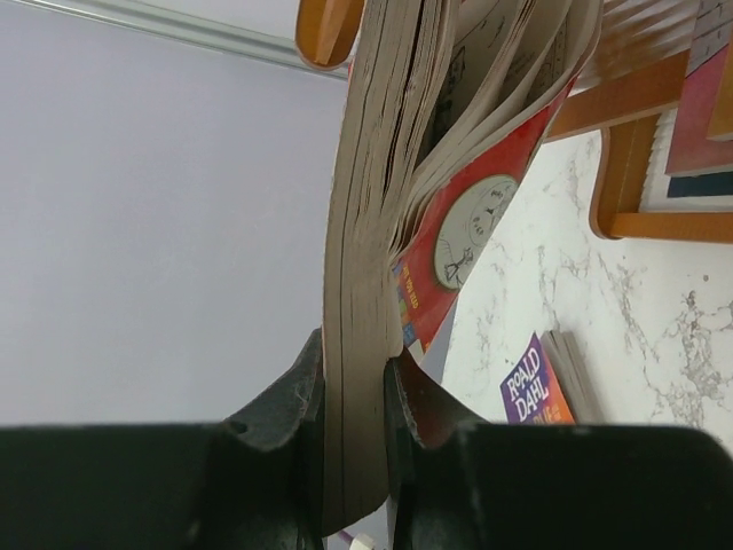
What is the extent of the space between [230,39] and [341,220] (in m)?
0.635

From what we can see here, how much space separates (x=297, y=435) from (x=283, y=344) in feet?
2.235

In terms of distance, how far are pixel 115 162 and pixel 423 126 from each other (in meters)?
0.655

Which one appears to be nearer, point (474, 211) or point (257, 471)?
point (257, 471)

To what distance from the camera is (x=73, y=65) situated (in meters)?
0.604

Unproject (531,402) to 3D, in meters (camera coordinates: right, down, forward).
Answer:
(0.175, 0.132, 0.463)

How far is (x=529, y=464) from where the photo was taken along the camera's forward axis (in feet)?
0.108

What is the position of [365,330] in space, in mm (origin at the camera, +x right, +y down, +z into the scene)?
(0, 13, 106)

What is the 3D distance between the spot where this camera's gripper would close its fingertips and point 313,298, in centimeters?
58.2

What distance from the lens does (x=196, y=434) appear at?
34 mm

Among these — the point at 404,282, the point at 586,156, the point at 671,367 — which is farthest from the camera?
the point at 586,156

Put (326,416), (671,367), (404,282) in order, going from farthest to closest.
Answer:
1. (671,367)
2. (404,282)
3. (326,416)

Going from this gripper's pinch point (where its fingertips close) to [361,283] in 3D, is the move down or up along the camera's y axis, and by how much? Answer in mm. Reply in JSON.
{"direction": "up", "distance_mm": 19}

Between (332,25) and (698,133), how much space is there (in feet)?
0.656

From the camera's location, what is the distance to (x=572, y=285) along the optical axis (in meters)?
0.458

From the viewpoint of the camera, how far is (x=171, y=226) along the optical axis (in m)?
0.664

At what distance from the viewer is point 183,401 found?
70.8cm

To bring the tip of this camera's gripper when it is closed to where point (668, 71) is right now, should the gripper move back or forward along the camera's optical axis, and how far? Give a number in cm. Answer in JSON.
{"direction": "forward", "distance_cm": 3.6}

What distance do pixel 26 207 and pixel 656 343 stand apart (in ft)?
2.521

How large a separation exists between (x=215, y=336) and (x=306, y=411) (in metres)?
0.664

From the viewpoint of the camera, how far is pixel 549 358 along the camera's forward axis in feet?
1.412

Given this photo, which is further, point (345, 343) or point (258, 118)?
point (258, 118)

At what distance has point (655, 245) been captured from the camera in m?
0.365

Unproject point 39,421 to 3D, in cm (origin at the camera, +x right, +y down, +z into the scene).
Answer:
(-49.0, 21.9, 66.8)

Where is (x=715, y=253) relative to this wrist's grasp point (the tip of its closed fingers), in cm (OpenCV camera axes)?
(25.1, -3.6, 16.6)

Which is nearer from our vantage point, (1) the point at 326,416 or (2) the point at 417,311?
(1) the point at 326,416

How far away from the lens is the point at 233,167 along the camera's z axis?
669mm
